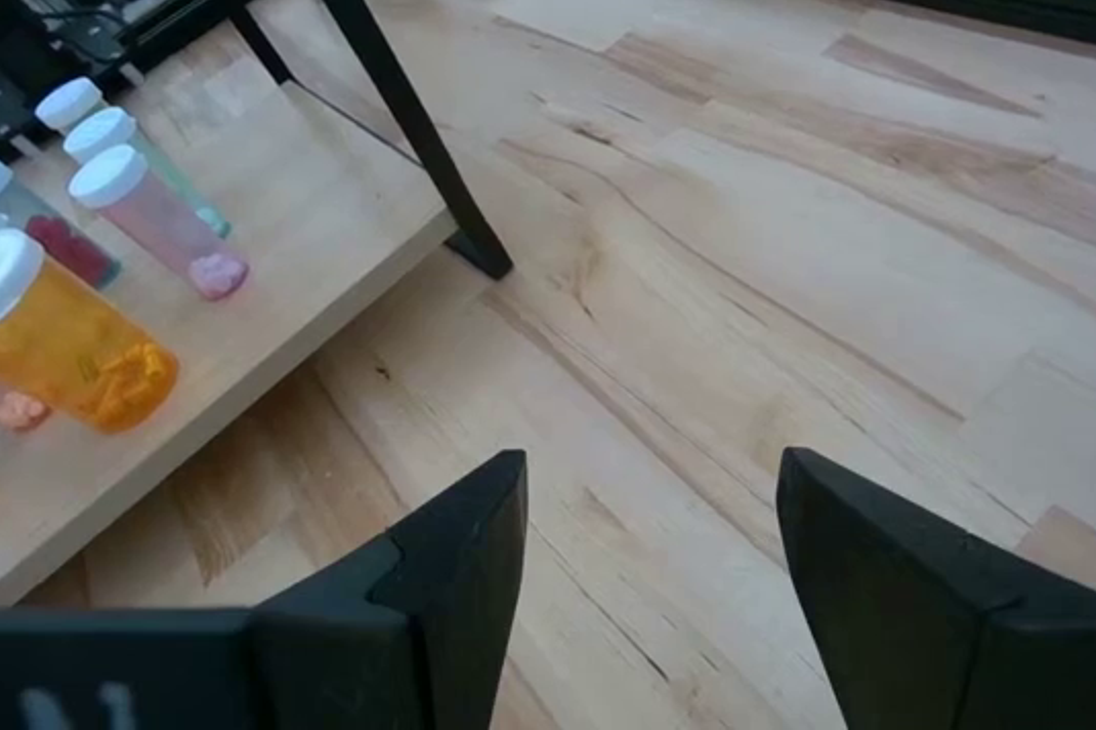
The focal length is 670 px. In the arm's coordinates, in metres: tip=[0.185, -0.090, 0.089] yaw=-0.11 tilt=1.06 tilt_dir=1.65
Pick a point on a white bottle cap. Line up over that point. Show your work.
White bottle cap: pixel (105, 179)
Where the gripper would land: (745, 645)
Error right in the image ~ -0.187 m
Error up in the image ~ 0.143 m
Image right, in the arm's axes = (cos(yaw), sin(yaw)) = (cos(-0.11), sin(-0.11)) = (0.994, -0.110)
Image up, in the arm's axes = (-sin(yaw), cos(yaw)) = (0.110, 0.994)
Move = error right * image right + error up * image up = -0.187 * (0.994, -0.110) + 0.143 * (0.110, 0.994) = (-0.170, 0.163) m
Goal = tip + move = (0.185, -0.090) + (-0.170, 0.163) = (0.015, 0.073) m
Distance to move = sqrt((-0.170)**2 + 0.163**2) = 0.236 m
Lined up before moving (within 0.02 m)? 0.236 >= 0.02, so no
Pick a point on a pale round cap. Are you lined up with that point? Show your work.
Pale round cap: pixel (105, 128)
Where the gripper would land: (745, 645)
Error right in the image ~ -0.203 m
Error up in the image ~ 0.179 m
Image right, in the arm's axes = (cos(yaw), sin(yaw)) = (cos(-0.11), sin(-0.11)) = (0.994, -0.110)
Image up, in the arm's axes = (-sin(yaw), cos(yaw)) = (0.110, 0.994)
Move = error right * image right + error up * image up = -0.203 * (0.994, -0.110) + 0.179 * (0.110, 0.994) = (-0.182, 0.200) m
Goal = tip + move = (0.185, -0.090) + (-0.182, 0.200) = (0.003, 0.110) m
Distance to move = sqrt((-0.182)**2 + 0.200**2) = 0.270 m
Lined up (within 0.02 m)? 0.270 >= 0.02, so no
